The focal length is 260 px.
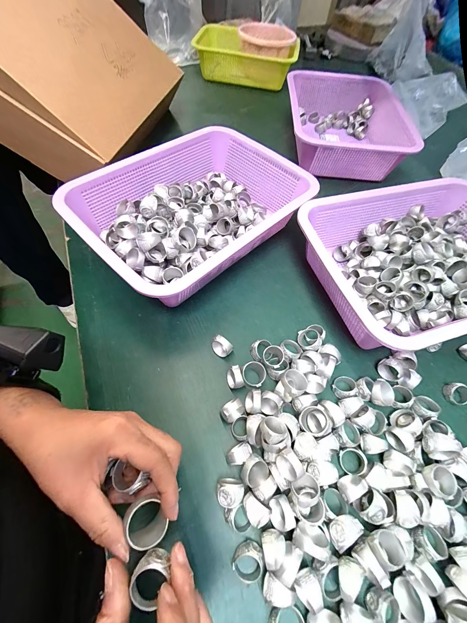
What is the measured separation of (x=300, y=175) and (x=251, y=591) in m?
0.47

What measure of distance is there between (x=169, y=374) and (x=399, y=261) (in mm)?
335

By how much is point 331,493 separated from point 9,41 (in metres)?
0.77

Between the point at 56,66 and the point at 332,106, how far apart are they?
57.6 cm

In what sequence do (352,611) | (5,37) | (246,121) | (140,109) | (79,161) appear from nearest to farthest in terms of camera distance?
(352,611), (79,161), (5,37), (140,109), (246,121)

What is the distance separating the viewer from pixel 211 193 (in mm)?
439

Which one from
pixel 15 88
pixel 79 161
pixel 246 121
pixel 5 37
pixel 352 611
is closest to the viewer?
pixel 352 611

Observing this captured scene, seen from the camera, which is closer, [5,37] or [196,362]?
[196,362]

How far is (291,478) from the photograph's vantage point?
0.739ft

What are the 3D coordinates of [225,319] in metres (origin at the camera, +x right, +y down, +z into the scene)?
(-0.010, 0.010, 0.341)

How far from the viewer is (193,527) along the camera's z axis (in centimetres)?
23.5

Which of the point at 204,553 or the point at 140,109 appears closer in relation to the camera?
the point at 204,553

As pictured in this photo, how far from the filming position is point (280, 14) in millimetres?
811

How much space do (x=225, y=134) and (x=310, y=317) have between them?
1.082 ft

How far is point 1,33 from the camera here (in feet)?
1.38

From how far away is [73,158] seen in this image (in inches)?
14.87

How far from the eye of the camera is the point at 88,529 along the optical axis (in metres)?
0.16

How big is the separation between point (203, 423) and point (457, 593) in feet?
0.79

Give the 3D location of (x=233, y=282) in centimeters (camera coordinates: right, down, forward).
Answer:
(0.0, -4.1, 37.5)

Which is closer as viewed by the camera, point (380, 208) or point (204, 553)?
point (204, 553)

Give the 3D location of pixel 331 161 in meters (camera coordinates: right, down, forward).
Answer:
(0.179, -0.275, 0.486)

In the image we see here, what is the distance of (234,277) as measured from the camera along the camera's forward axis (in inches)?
14.98

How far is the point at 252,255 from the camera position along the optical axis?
403 mm
